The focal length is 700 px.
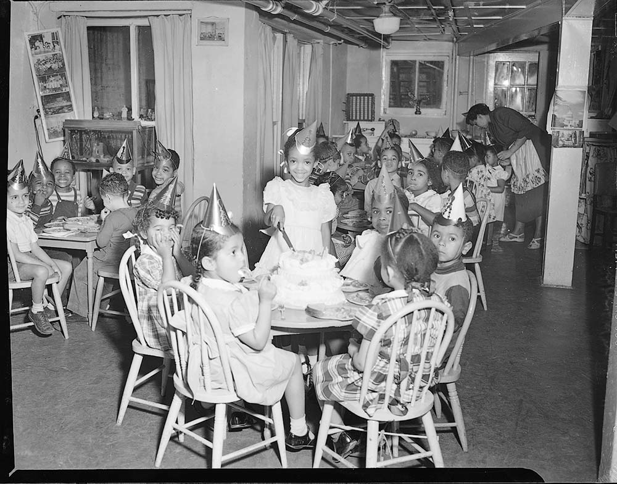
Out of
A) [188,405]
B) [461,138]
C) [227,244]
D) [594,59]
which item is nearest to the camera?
[227,244]

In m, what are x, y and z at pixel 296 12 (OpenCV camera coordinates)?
(-0.10, -1.95, 5.93)

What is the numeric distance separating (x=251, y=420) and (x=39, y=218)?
241 centimetres

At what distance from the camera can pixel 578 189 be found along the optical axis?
5.25 metres

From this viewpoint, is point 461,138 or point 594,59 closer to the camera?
point 461,138

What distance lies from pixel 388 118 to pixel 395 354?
783 cm

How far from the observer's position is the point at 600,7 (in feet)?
16.1

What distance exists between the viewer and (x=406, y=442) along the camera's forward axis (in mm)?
3025

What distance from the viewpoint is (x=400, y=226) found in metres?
2.79

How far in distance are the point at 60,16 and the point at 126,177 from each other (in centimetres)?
204

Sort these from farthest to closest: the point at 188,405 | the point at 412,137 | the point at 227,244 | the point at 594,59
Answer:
the point at 412,137, the point at 594,59, the point at 188,405, the point at 227,244

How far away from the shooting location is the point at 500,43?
25.0ft

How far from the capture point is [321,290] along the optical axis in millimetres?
2779

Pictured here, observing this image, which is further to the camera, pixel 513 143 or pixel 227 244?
pixel 513 143

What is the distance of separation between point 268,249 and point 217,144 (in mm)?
2493

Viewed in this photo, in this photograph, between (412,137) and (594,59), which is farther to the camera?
(412,137)

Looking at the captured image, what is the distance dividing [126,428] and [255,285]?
913 millimetres

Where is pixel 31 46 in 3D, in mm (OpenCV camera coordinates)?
(-2297, -1617, 5781)

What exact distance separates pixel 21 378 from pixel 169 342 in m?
1.17

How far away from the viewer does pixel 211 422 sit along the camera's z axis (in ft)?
10.7

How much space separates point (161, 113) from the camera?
622cm

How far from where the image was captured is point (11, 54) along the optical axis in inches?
217

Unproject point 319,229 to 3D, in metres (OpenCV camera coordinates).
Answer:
(0.06, -0.07, 3.79)
